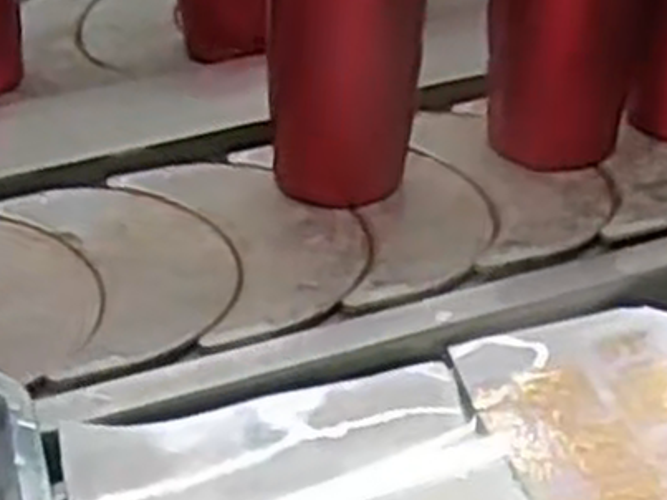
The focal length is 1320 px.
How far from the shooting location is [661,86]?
2.679 ft

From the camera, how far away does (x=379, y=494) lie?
578 mm

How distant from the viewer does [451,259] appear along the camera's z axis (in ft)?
2.323

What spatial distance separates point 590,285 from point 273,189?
191 mm

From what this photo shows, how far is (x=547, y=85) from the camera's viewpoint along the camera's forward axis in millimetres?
772

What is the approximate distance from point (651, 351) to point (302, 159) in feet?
0.720

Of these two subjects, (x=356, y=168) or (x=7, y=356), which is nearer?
(x=7, y=356)

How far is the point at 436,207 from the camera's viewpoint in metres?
0.759

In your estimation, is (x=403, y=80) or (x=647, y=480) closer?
(x=647, y=480)

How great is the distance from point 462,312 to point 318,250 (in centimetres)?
9.3

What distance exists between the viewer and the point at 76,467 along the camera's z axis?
21.84 inches

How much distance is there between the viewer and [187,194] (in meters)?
0.761

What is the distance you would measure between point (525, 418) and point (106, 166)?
32.6 centimetres

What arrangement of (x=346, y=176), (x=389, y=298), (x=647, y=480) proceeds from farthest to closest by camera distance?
(x=346, y=176) → (x=389, y=298) → (x=647, y=480)

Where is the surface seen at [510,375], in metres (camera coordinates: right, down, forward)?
(0.084, 0.060, 0.638)

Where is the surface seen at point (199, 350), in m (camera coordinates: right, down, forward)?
(-0.065, 0.049, 0.638)

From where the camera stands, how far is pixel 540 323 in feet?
2.203

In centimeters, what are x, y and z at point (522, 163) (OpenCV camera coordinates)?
(11.3, -5.3, 80.5)

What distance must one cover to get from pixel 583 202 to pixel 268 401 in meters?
0.248

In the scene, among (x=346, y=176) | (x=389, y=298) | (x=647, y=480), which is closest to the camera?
(x=647, y=480)

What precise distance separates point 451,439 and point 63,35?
493 millimetres

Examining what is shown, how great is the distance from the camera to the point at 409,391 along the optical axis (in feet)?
2.048

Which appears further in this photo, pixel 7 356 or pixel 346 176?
pixel 346 176
